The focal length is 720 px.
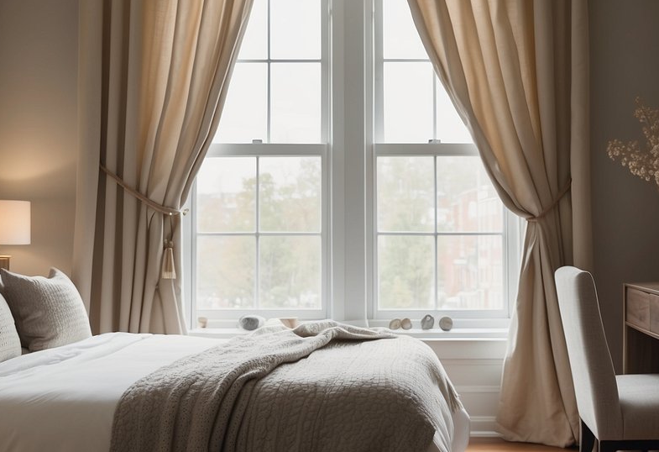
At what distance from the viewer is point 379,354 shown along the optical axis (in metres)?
2.47

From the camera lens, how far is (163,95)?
3807 millimetres

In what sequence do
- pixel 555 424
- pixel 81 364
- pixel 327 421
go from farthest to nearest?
pixel 555 424 > pixel 81 364 > pixel 327 421

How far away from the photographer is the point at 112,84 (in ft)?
12.5

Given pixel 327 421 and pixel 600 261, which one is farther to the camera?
pixel 600 261

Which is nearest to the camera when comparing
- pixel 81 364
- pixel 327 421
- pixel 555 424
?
pixel 327 421

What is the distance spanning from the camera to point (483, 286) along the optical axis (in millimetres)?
4084

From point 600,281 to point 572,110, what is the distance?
931 millimetres

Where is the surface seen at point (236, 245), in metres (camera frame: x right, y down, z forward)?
(-0.53, 0.11, 4.08)

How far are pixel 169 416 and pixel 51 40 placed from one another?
2848 mm

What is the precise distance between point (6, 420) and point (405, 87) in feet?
9.46

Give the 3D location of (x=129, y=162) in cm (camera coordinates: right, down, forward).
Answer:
(-107, -34, 380)

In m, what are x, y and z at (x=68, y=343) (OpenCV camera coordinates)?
(-1.03, 0.46, 2.79)

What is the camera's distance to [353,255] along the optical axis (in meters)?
3.98

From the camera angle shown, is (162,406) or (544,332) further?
(544,332)

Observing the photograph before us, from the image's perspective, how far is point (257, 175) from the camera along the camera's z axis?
13.4 ft

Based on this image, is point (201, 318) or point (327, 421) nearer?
point (327, 421)

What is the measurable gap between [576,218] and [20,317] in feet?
8.87

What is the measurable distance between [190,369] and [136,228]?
6.02ft

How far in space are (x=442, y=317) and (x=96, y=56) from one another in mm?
2357

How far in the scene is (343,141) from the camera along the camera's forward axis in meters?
3.99

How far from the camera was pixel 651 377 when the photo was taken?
2.98 metres

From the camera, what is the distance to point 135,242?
3.81 metres
